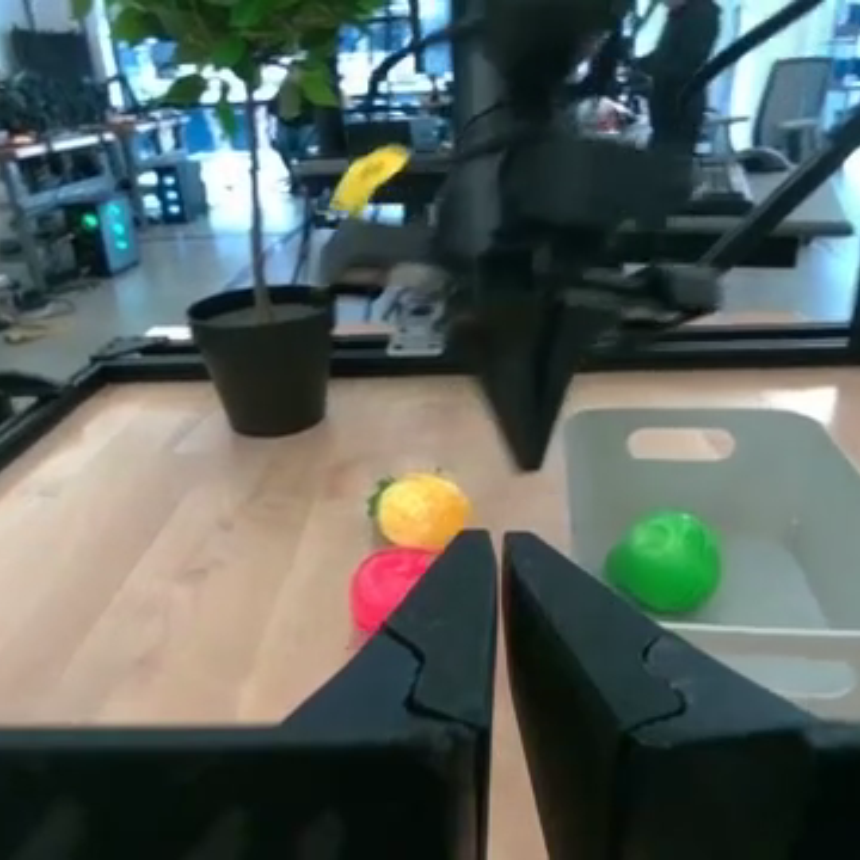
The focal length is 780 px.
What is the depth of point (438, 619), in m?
0.08
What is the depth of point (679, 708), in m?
0.06
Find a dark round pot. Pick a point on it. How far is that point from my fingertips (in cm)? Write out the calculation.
Where the fingertips would meet: pixel (503, 572), depth ~ 11.0 cm
Dark round pot: pixel (268, 357), depth ~ 58.6 cm
Forward = object depth - fingertip depth = 58.6 - 11.0 = 47.6 cm
Right of the fingertips ~ -13.3 cm
Down from the fingertips ~ -8.0 cm
Straight-line distance = sqrt(forward**2 + right**2 + down**2) = sqrt(47.6**2 + (-13.3)**2 + (-8.0)**2) = 50.1 cm
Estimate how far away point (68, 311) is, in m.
4.08
